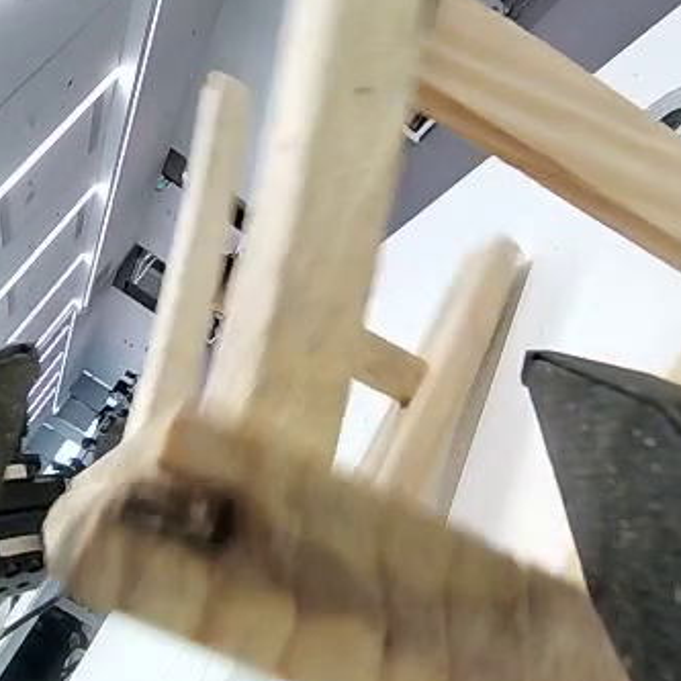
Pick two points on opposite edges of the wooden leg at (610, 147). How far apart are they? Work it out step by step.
True size ≈ 2.8 cm
Edge pixels: (574, 204), (637, 106)
Size in the image = √((637 − 574)² + (204 − 106)²) = 117 px
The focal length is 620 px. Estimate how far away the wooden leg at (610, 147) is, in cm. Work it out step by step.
Distance from the camera = focal length × true size ÷ size in the image = 620 × 2.8 ÷ 117 = 14.8 cm
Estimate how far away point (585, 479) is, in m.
0.083
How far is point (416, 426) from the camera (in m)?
0.303
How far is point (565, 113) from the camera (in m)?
0.149
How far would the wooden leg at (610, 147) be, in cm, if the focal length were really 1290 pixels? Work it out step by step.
Distance from the camera = focal length × true size ÷ size in the image = 1290 × 2.8 ÷ 117 = 30.9 cm
